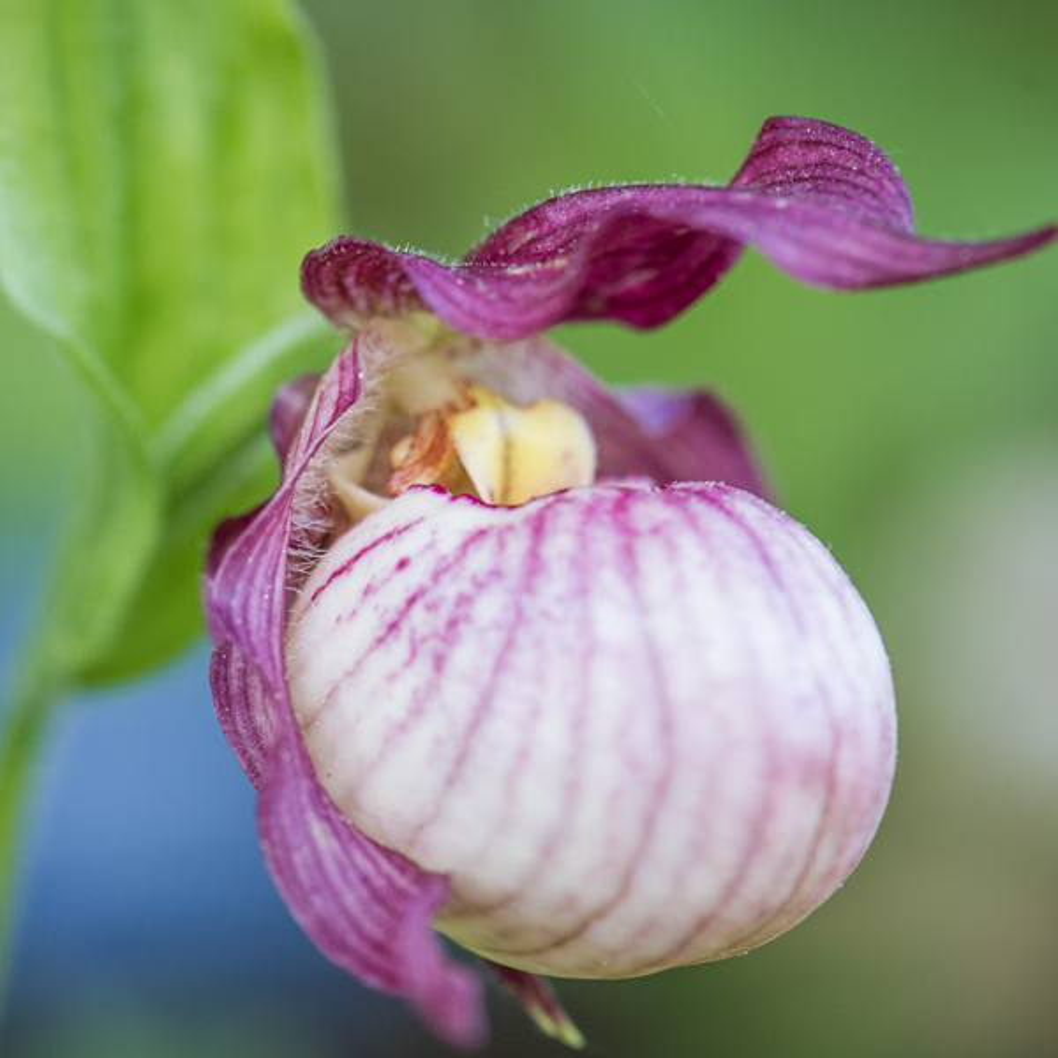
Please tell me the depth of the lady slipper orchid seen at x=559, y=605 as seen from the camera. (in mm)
Approx. 107 millimetres.

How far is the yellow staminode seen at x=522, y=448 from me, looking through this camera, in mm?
Approx. 134 millimetres.

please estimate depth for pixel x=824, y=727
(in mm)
Approx. 107 millimetres.

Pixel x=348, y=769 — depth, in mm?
Approx. 112 millimetres.

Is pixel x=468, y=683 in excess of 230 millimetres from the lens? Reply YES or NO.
NO.

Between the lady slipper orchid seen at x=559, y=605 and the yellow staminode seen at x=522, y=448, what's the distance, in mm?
Approx. 29 millimetres.

